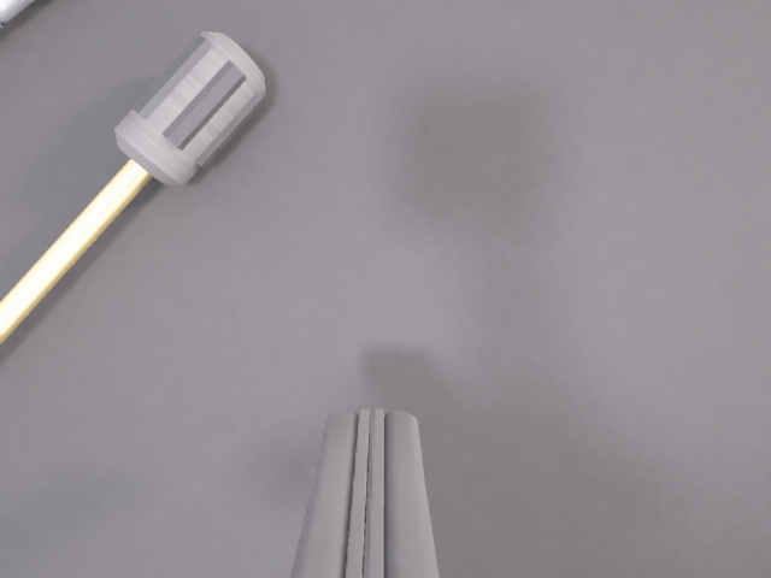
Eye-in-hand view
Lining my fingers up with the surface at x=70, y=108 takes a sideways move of 3.6 inches left.
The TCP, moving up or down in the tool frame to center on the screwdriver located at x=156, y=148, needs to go 2.0 inches up.
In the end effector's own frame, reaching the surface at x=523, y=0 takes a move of 1.7 inches right, 3.5 inches up and 3.4 inches forward.
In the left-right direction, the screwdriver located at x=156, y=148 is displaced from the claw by 2.2 inches left.
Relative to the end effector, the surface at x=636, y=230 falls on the right.
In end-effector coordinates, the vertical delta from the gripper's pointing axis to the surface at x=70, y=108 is 2.3 inches up.
